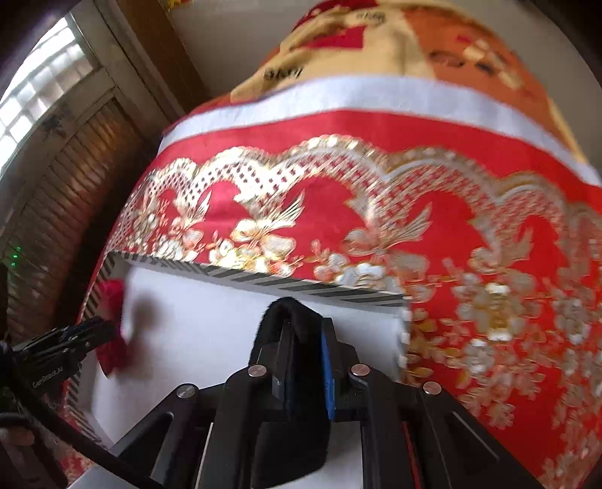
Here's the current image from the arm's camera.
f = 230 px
Looking through the camera, point x=241, y=243 is about 211 millimeters away.
Depth comparison of point x=333, y=249 and point x=432, y=372: the farther is point x=333, y=249.
Seen from the camera, of point x=154, y=281 and point x=216, y=280 the further one is point x=154, y=281.
Seen from the camera, point x=439, y=183 lies at a depth of 159 millimeters.
From where the picture was taken, point x=192, y=227 is about 238 millimeters away.
The segment joining point x=333, y=249 and point x=439, y=183 has a length of 107 millimeters.
